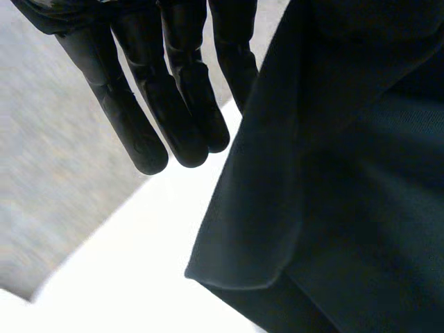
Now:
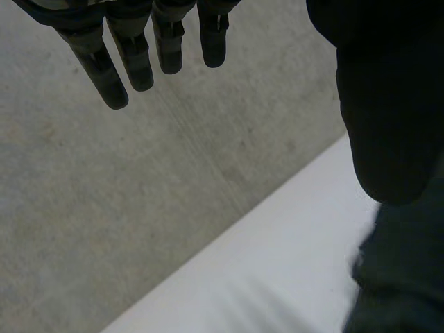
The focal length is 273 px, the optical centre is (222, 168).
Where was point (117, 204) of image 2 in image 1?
[69, 133]
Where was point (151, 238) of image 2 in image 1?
[111, 162]
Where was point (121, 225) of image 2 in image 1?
[78, 154]
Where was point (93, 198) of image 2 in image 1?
[41, 130]
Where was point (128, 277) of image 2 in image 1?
[96, 200]
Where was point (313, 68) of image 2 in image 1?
out of view
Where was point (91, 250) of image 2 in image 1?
[53, 180]
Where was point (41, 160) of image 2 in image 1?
out of view
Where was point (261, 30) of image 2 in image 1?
out of view
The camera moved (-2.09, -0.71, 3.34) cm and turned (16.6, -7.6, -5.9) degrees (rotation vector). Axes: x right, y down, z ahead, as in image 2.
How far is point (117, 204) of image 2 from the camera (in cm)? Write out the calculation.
Match in image 1: (69, 133)
Lens distortion: small
With the camera's turn undone = (69, 133) rotated by (-16.6, 7.6, 5.9) degrees = (114, 199)
Disparity in y = 199 - 204 = -5 px, too small to triangulate
Estimated depth: about 59.4 cm
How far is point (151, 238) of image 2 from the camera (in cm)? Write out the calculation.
Match in image 1: (111, 162)
Lens distortion: small
With the camera's turn undone = (111, 162) rotated by (-16.6, 7.6, 5.9) degrees = (146, 232)
Disparity in y = 232 - 238 = -6 px, too small to triangulate
Estimated depth: about 61.4 cm
